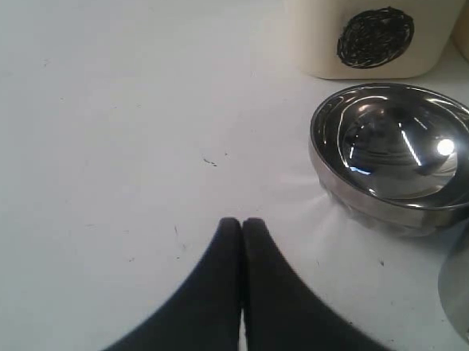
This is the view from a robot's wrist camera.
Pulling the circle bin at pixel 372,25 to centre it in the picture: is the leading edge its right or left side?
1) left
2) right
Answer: 1
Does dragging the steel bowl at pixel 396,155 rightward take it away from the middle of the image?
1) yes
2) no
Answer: 1
